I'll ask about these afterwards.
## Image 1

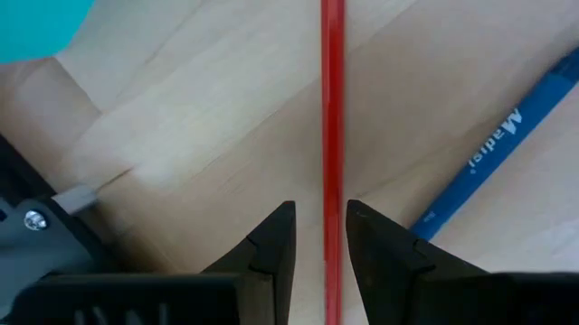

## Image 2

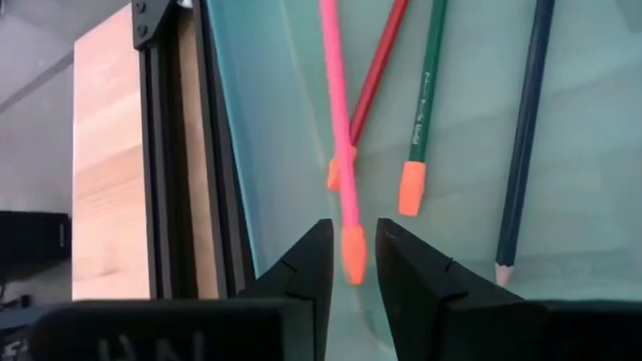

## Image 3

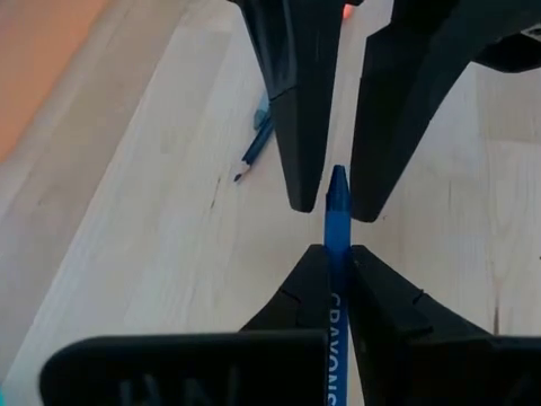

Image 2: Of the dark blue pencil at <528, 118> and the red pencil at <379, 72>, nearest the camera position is the dark blue pencil.
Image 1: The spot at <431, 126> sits 4.0 inches from the camera.
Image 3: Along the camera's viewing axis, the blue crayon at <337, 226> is 4.3 inches out.
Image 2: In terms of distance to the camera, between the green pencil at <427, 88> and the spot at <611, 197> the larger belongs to the green pencil at <427, 88>.
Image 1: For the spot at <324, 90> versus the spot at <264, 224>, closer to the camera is the spot at <264, 224>.
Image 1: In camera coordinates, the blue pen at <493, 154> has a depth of 3.8 inches.
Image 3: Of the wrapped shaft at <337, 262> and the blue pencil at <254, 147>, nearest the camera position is the wrapped shaft.
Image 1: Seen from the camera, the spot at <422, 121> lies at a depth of 4.0 inches.
